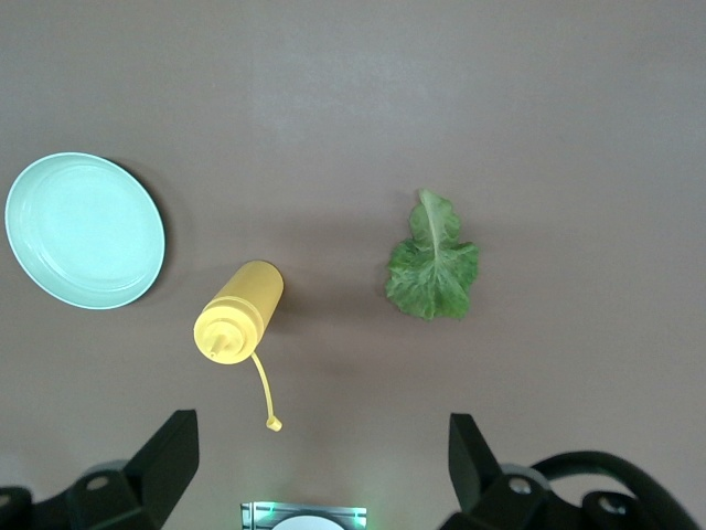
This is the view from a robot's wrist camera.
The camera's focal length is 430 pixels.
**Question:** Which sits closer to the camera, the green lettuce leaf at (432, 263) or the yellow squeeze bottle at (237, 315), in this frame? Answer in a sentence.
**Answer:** The yellow squeeze bottle is nearer.

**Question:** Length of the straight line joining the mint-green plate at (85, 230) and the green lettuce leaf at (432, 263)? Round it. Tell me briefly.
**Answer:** Around 45 centimetres.

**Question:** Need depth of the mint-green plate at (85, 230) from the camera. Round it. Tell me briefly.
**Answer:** Close to 55 centimetres.

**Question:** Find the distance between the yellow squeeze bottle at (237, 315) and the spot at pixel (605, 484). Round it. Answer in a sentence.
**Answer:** I'd say 62 centimetres.

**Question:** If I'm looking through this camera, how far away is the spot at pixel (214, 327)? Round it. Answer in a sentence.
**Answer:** It's roughly 40 centimetres from the lens.

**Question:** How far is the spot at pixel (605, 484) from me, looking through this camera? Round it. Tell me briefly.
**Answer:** 64 centimetres from the camera.

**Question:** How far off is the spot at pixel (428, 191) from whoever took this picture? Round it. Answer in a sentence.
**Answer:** The depth is 50 centimetres.

